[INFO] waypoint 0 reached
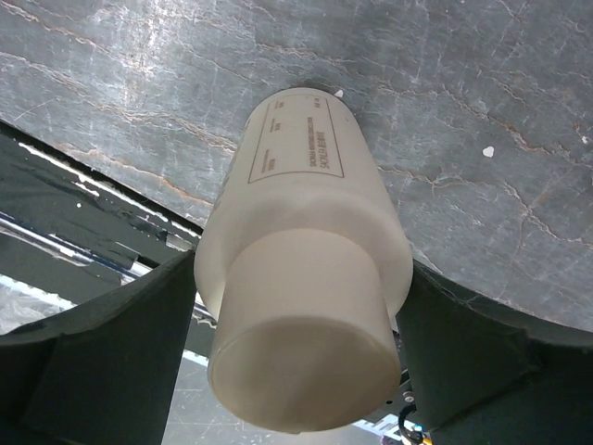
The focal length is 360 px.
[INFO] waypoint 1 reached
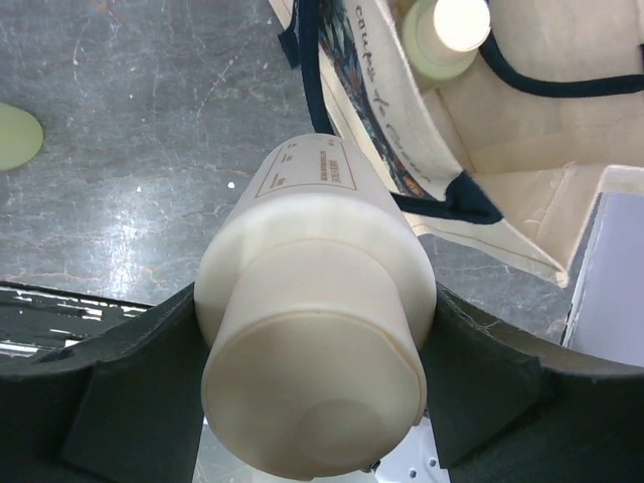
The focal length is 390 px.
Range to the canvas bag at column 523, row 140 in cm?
36.0 centimeters.
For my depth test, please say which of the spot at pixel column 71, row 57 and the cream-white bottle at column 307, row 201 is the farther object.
The spot at pixel column 71, row 57.
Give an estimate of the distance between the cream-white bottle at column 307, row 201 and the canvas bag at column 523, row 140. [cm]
32.7 centimeters.
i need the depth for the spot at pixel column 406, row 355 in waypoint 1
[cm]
8.1 centimeters.
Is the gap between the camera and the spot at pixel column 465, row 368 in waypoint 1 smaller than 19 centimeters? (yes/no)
Yes.
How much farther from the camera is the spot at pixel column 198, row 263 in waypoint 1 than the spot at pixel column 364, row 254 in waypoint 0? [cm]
34.1 centimeters.
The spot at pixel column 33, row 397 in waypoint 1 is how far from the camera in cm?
5.2 centimeters.
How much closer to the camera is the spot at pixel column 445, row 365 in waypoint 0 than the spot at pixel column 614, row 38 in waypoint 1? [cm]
16.6 centimeters.
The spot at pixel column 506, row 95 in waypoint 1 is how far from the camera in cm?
35.5 centimeters.
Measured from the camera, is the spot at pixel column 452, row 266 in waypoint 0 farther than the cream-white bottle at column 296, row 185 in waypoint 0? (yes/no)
Yes.
